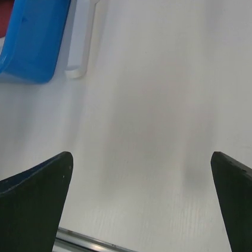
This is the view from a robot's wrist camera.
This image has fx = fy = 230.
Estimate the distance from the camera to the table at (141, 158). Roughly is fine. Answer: Roughly 0.36 m.
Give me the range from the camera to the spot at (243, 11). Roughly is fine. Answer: Roughly 0.33 m from the viewpoint.
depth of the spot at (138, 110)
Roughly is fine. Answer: Somewhere near 0.38 m.
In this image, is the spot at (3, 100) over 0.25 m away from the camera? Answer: yes
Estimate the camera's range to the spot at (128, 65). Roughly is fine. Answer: Estimated at 0.40 m.
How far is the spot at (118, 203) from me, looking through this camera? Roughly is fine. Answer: Roughly 0.36 m.
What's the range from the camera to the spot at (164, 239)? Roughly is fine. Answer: Approximately 0.32 m.
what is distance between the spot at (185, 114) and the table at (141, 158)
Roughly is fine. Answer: I'd say 0.10 m.
